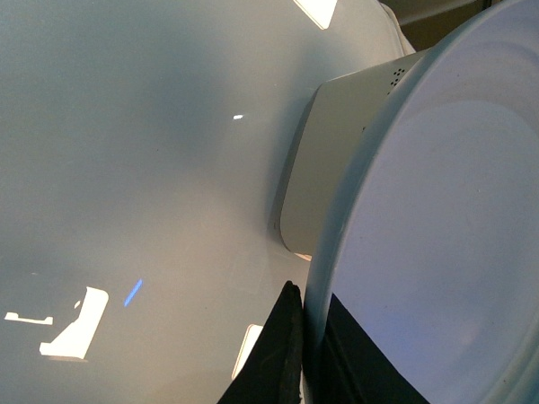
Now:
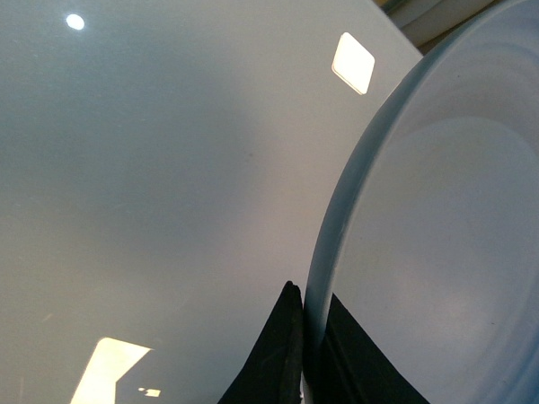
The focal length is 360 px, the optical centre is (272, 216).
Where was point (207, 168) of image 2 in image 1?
out of view
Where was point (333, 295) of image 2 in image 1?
on the gripper
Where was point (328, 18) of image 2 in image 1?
out of view
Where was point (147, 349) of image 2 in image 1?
out of view
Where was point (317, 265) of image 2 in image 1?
on the gripper
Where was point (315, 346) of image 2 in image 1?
on the gripper
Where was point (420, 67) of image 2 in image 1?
on the gripper
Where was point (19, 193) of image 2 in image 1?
out of view
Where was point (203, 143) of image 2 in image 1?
out of view
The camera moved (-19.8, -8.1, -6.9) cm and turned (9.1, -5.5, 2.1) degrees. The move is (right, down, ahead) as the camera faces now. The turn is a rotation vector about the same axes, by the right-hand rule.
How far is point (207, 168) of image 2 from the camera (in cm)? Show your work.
Match in image 1: out of view, so can't triangulate
Depth ≈ 33.2 cm
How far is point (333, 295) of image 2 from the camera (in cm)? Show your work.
Match in image 1: it moves with the camera, so can't triangulate
Depth ≈ 8.9 cm
